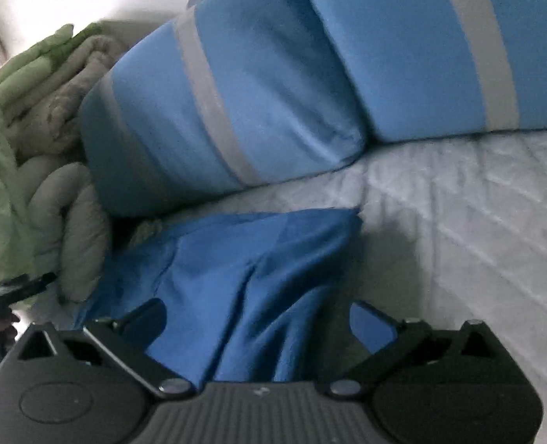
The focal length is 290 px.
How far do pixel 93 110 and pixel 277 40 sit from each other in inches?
16.75

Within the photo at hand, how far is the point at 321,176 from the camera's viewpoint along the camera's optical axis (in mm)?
433

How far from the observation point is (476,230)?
24.2cm

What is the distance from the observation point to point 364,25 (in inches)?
10.80

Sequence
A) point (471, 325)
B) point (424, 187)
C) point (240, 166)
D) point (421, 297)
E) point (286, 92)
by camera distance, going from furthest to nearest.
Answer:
point (240, 166), point (286, 92), point (424, 187), point (421, 297), point (471, 325)

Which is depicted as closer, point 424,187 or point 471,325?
point 471,325

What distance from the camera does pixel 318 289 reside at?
0.245 meters

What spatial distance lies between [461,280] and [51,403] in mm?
288

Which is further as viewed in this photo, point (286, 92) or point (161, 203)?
point (161, 203)

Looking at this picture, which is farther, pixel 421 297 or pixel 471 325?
pixel 421 297

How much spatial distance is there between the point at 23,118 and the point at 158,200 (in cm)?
45.7

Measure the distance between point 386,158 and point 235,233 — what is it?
0.739 ft

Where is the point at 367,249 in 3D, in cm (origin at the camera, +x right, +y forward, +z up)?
(10.3, 30.6, -2.9)

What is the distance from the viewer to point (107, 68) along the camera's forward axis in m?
0.675

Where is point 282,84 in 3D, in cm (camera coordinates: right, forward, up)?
(1.4, 35.7, 18.3)

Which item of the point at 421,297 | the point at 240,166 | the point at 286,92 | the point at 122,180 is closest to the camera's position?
the point at 421,297

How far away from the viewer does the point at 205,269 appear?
357 millimetres

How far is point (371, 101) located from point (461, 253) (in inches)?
8.53

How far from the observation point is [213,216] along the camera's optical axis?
0.442 meters

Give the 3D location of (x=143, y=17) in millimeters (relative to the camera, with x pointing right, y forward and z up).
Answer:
(-374, 642, 613)

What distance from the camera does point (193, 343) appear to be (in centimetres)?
28.0

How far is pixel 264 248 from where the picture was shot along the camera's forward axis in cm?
33.1

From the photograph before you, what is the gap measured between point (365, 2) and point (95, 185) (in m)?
0.652
